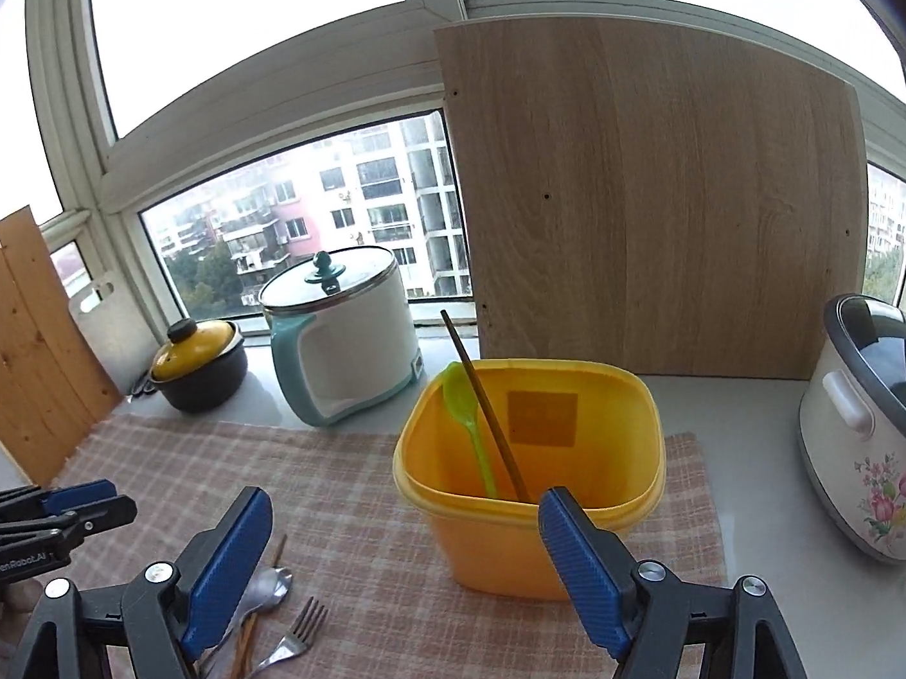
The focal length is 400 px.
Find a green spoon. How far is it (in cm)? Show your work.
Location: (457, 393)
Edge pixels: (446, 367), (496, 488)
Size in pixels = √((496 - 446)² + (488 - 367)²) = 131 px
Real size ≈ 8.7 cm
Distance = focal length · real size / size in pixels = 400 · 8.7 / 131 = 26.6 cm
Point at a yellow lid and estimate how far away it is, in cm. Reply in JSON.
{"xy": [193, 343], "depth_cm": 51.1}
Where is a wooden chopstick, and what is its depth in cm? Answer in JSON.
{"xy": [504, 445], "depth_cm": 24.8}
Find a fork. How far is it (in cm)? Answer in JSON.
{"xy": [301, 636], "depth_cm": 25.7}
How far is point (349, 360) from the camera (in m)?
0.416
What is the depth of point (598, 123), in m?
0.292
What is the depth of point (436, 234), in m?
0.537
